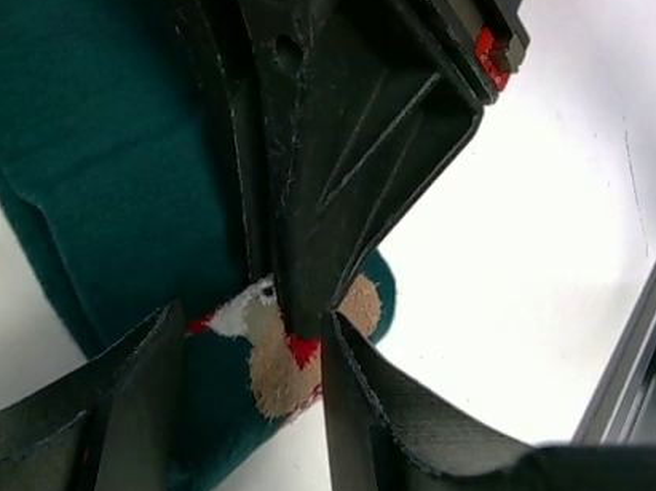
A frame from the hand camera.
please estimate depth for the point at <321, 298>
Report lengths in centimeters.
The point at <321, 298> is at a depth of 17.3 cm.
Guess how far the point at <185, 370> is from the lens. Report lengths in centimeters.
The camera sees the point at <185, 370> at a depth of 15.9 cm.
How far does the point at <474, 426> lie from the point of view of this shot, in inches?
Seen from the camera, the point at <474, 426> lies at a depth of 3.3 in.
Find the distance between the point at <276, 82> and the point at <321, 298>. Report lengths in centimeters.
Going straight from the point at <276, 82> to the point at <321, 298> covers 6.0 cm.
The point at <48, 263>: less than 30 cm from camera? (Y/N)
Y
